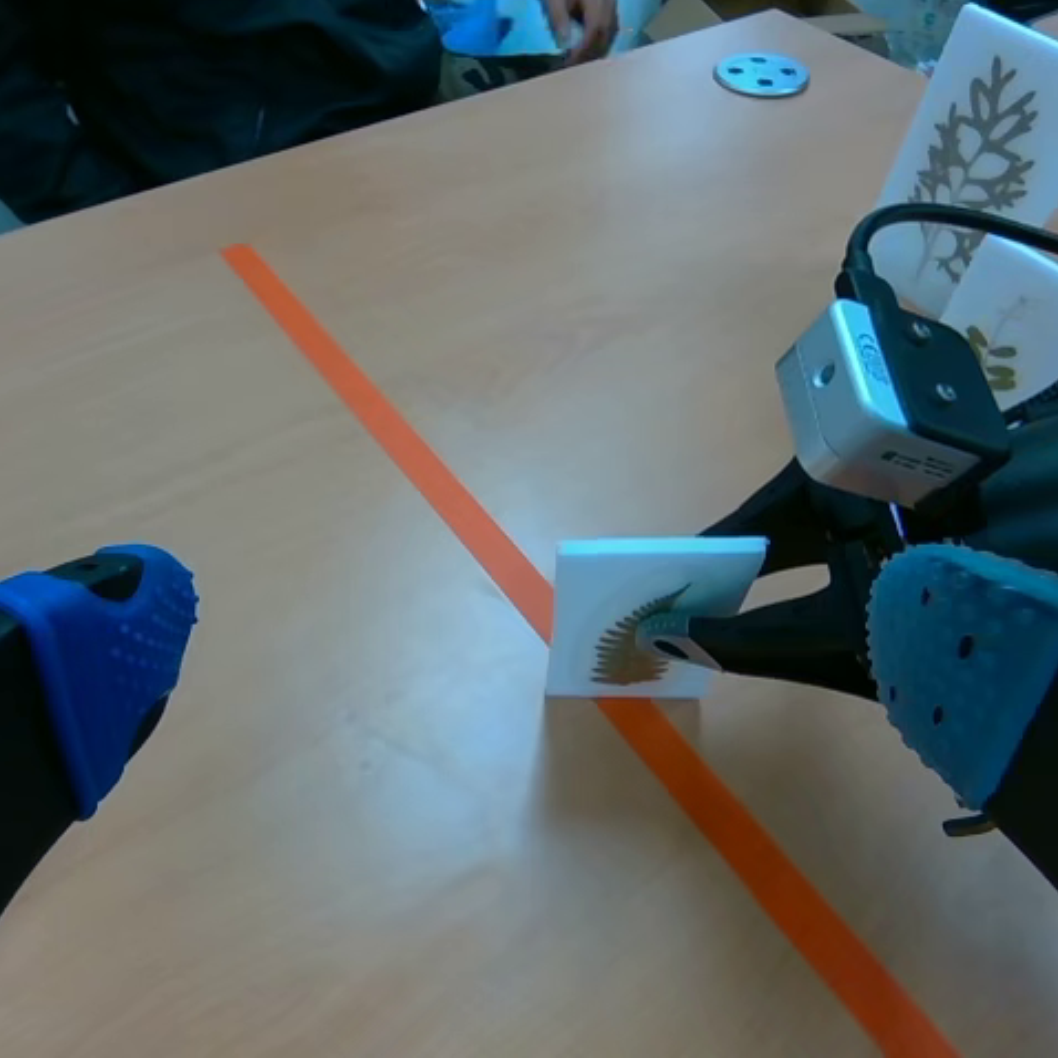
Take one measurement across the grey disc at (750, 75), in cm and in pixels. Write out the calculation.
Actual size ~ 7.1 cm
Opposite edges: (716, 75), (808, 75)
Apparent size = 808 - 716 = 92 px
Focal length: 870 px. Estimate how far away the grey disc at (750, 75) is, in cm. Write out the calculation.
Distance from the camera = focal length * actual size / apparent size = 870 * 7.1 / 92 = 67.1 cm
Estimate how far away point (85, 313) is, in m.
0.493
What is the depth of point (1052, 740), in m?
0.085
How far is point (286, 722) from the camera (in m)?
0.343
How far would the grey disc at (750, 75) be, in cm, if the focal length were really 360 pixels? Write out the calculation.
Distance from the camera = focal length * actual size / apparent size = 360 * 7.1 / 92 = 27.8 cm
